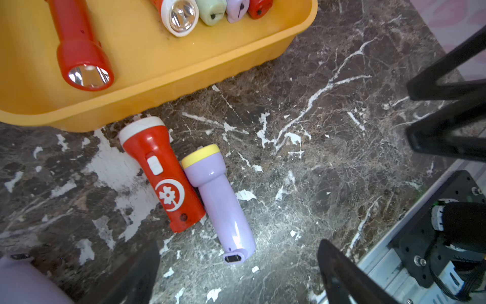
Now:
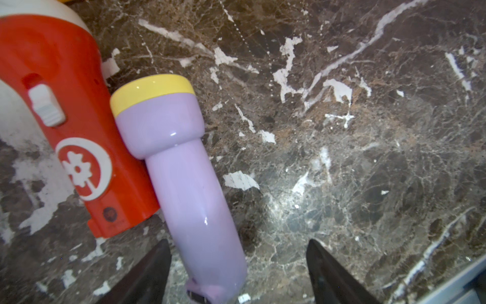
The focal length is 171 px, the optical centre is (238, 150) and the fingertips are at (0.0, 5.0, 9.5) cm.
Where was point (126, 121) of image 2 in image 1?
[191, 169]
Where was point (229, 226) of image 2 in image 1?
[244, 220]
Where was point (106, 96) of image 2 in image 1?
[175, 157]
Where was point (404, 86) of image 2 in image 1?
[328, 131]
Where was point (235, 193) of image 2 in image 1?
[243, 203]
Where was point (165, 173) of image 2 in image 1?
[210, 193]
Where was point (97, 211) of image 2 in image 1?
[177, 216]
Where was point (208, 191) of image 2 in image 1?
[231, 201]
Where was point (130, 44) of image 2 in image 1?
[178, 125]
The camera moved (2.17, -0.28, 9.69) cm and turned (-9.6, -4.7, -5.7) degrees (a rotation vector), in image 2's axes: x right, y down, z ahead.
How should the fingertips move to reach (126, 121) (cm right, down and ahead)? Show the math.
Match in image 1: (191, 169)
Lens distortion: small
Corrected for the turn = (191, 169) rotated by (9.6, 4.7, 5.7) degrees = (206, 136)
Disparity in x = 206 - 126 = 80 px
Pixels from centre = 206 - 238 = -32 px
Depth = (focal length * move right - pixels from centre * move ahead) / disparity = (171 * 2.17 - (-32) * 9.69) / 80 = (371.07 - (-310.08)) / 80 = 681.15 / 80 = 8.5 cm
Right of the camera = (x - centre x) * depth / focal length = (126 - 238) * 8.5 / 171 = -5.6 cm
Down from the camera = (y - centre y) * depth / focal length = (121 - 150) * 8.5 / 171 = -1.4 cm
Offset = (right, down, depth) - fingertips = (-5.6, -1.4, 8.5) - (0.0, 5.0, 9.5) = (-5.6, -6.4, -1.0) cm
Between the fingers? no
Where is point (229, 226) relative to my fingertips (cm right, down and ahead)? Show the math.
Match in image 1: (244, 220)
Lens distortion: small, but non-square pixels can throw off triangulation
Depth by eye: about 10.0 cm
Right of the camera: about -0.6 cm
Down from the camera: about 4.1 cm
Offset = (right, down, depth) - fingertips = (-0.6, 4.1, 10.0) - (0.0, 5.0, 9.5) = (-0.6, -0.9, 0.5) cm
Between the fingers? maybe
